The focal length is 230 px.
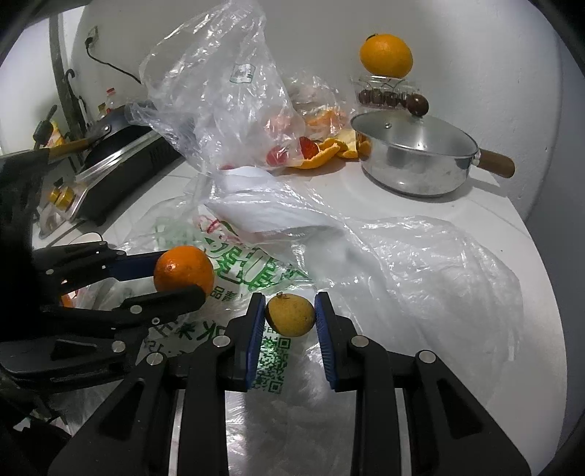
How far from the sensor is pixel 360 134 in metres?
0.236

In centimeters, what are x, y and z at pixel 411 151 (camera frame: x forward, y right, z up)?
(18.9, 12.3, 8.9)

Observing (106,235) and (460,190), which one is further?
(106,235)

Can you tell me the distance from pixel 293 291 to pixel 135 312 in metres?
0.109

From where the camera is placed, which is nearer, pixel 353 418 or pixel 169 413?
pixel 169 413

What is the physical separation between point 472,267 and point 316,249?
0.099 meters

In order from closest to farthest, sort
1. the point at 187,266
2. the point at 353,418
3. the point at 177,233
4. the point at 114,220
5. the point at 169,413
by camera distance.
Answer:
1. the point at 169,413
2. the point at 353,418
3. the point at 187,266
4. the point at 177,233
5. the point at 114,220

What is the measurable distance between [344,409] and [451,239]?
0.382 ft

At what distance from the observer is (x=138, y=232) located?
0.609ft

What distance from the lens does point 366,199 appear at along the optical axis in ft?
0.778

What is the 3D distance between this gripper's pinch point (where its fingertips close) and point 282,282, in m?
0.042

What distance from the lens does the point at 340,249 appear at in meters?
0.135

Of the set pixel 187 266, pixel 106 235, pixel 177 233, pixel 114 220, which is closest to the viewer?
pixel 187 266

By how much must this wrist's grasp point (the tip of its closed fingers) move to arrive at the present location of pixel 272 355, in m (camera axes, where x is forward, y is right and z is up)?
(0.004, -0.012, -0.039)

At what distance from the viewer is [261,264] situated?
18.7cm

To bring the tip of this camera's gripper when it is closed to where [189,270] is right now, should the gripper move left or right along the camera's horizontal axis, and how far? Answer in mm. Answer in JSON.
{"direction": "left", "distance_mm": 66}

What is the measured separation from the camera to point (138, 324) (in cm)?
9.0

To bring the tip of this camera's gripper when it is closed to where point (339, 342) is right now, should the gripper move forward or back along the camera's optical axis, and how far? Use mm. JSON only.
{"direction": "back", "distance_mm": 50}

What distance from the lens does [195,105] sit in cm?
25.1

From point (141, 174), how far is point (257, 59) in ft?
0.979

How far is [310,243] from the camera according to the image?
0.490ft

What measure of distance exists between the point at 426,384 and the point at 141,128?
1.793 ft

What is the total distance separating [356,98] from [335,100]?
71 millimetres

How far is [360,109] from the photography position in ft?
1.084

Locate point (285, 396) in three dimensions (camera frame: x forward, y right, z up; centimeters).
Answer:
(11.2, -0.3, -9.5)

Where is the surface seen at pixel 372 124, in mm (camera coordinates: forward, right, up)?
(238, 102, 142)

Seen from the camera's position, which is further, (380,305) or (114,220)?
(114,220)
